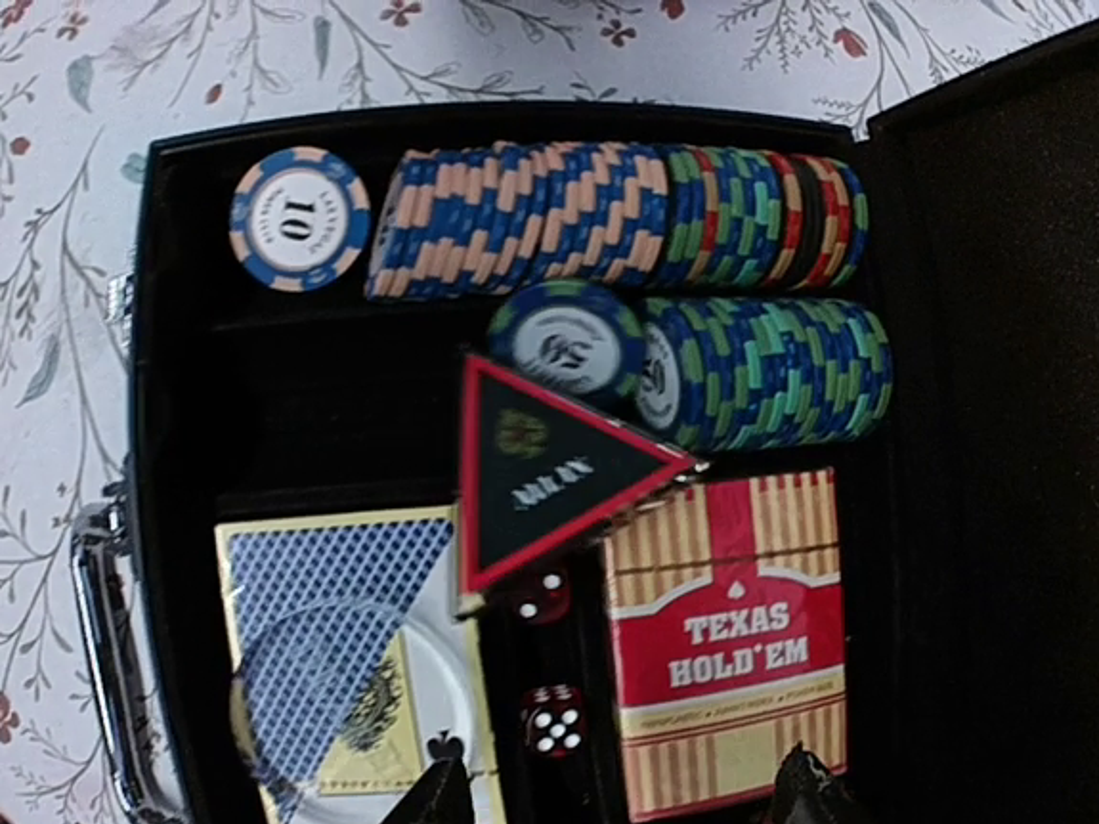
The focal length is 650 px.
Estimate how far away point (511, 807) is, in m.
0.151
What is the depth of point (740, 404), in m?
0.149
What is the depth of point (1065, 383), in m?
0.136
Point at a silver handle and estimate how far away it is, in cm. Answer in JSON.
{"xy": [100, 530], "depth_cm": 14.1}
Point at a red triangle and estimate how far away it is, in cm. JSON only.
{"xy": [555, 467], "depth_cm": 14.2}
